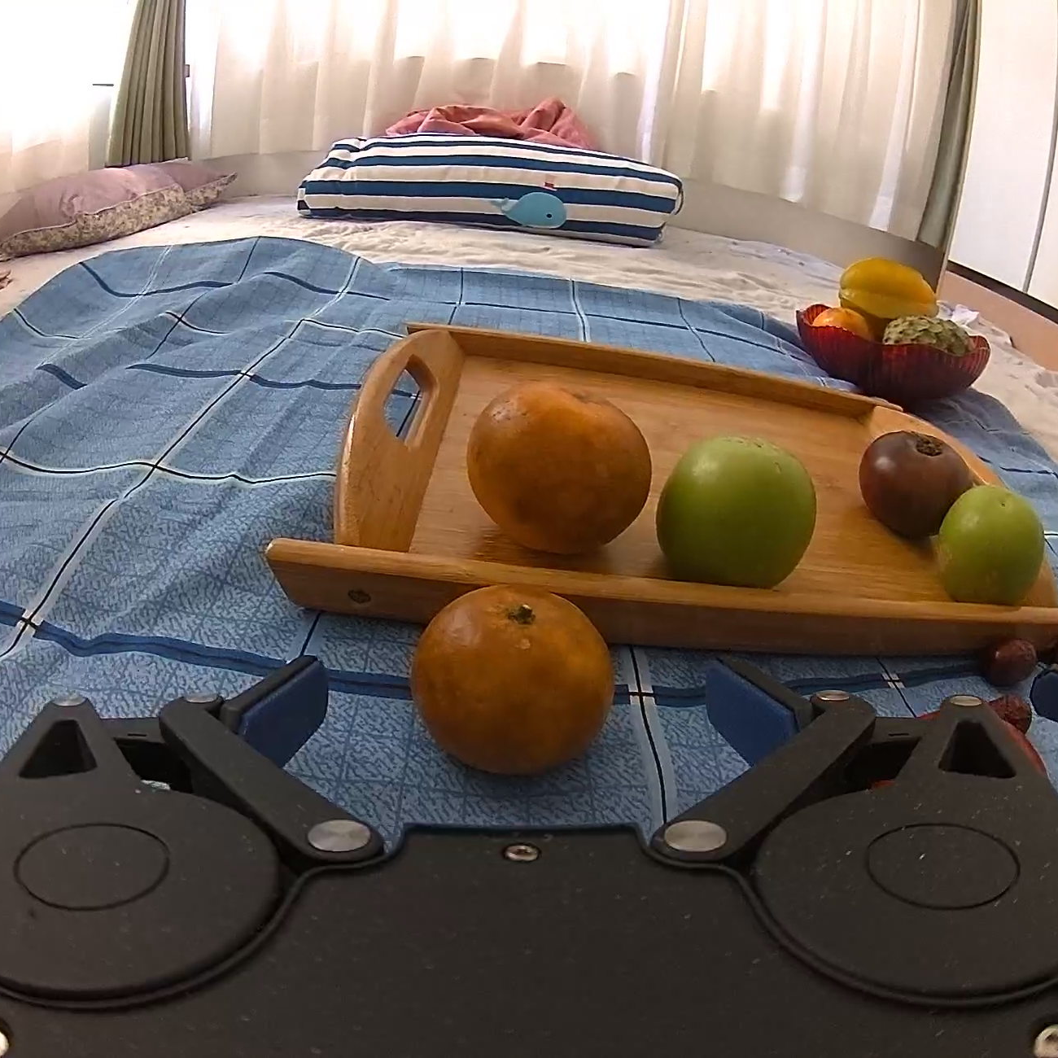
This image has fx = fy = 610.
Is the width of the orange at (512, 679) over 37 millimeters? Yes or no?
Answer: yes
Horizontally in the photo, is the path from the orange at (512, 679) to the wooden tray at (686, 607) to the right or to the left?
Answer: right
